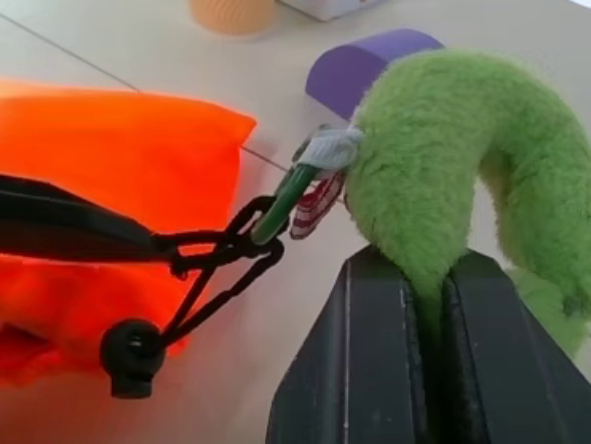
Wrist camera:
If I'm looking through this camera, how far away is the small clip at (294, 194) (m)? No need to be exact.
0.10 m
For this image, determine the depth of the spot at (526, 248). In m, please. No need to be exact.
0.11 m
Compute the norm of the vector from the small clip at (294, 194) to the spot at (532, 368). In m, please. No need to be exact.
0.05 m
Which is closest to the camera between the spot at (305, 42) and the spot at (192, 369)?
the spot at (192, 369)
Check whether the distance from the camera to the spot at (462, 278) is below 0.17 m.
yes
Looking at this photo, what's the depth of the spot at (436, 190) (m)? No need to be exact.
0.09 m
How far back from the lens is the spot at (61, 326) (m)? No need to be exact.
0.21 m
